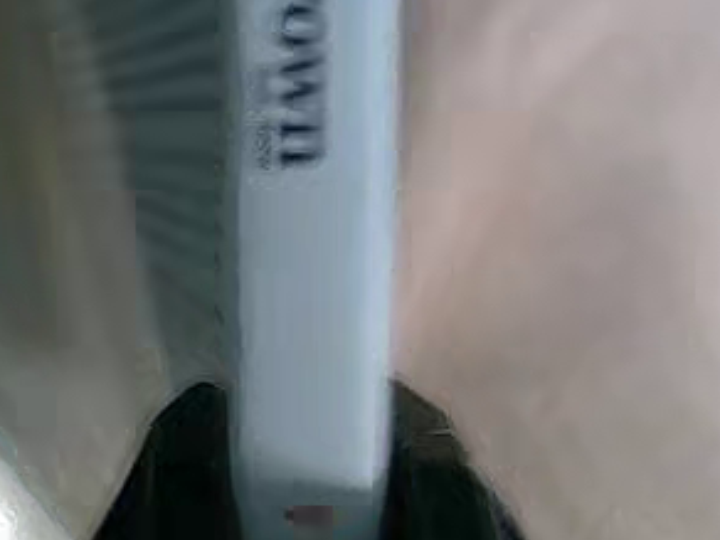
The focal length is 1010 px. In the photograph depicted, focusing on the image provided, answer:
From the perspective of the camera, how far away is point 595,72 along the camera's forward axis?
10.05 inches

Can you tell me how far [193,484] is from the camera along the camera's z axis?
7.8 centimetres

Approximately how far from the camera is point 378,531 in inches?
3.07

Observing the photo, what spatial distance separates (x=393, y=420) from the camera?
86mm

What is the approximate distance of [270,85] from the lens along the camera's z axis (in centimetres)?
6.8

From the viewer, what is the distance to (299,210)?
0.231ft

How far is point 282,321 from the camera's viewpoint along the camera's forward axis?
72mm

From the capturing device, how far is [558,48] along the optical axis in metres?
0.253

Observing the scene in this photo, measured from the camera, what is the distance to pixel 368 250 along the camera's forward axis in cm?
7.1
